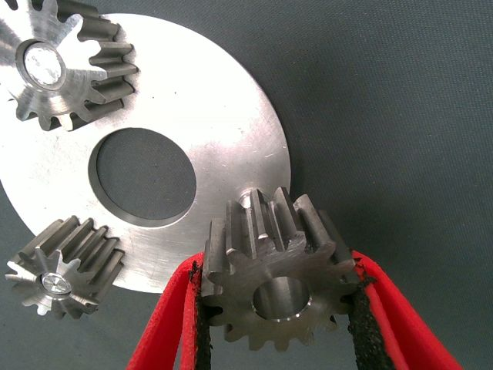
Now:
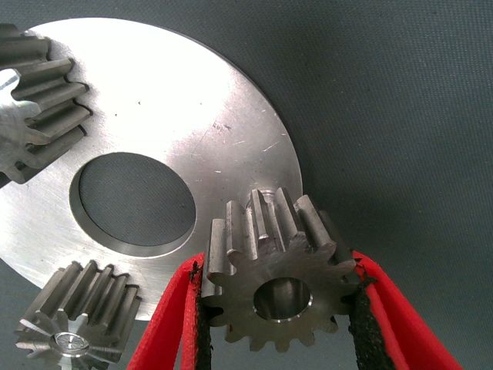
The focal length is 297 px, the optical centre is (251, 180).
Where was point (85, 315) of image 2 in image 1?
[78, 260]
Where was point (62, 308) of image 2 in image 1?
[59, 250]
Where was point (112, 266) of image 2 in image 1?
[106, 227]
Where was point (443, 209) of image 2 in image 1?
[399, 183]
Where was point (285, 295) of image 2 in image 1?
moved
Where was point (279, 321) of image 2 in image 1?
moved
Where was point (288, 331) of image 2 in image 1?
on the gripper
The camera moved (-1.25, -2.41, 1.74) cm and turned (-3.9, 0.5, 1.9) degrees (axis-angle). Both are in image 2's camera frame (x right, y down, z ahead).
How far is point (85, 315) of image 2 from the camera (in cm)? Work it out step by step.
In image 1: (78, 260)
Lens distortion: small
With the camera's turn undone = (78, 260) rotated by (3.9, -0.5, -1.9) degrees = (80, 245)
Shift in y = 245 - 315 = -70 px
Pixels from centre = 245 - 180 = 65 px
Depth = (focal length * move down - pixels from centre * move ahead) / shift = (297 * (-2.41) - 65 * 1.74) / (-70) = (-715.77 - 113.1) / (-70) = -828.87 / (-70) = 11.8 cm
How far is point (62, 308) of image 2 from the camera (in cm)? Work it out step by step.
In image 1: (59, 250)
Lens distortion: small
With the camera's turn undone = (59, 250) rotated by (3.9, -0.5, -1.9) degrees = (60, 236)
Shift in y = 236 - 308 = -72 px
Pixels from centre = 236 - 180 = 56 px
Depth = (focal length * move down - pixels from centre * move ahead) / shift = (297 * (-2.41) - 56 * 1.74) / (-72) = (-715.77 - 97.44) / (-72) = -813.21 / (-72) = 11.3 cm
